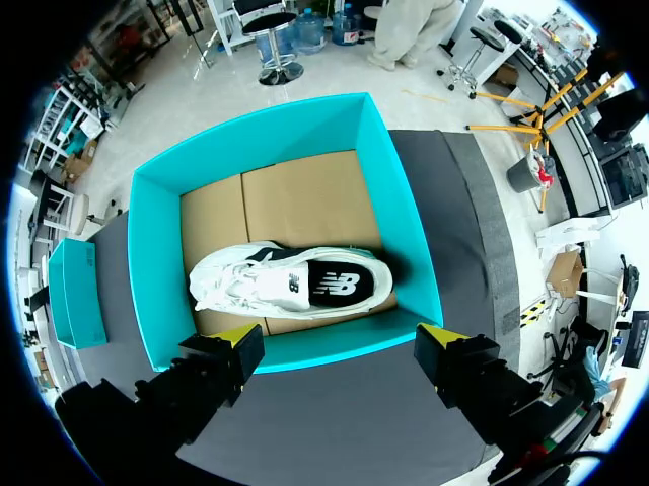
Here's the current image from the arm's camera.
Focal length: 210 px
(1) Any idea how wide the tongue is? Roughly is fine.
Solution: 4 cm
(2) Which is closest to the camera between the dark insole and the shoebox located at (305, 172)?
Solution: The dark insole
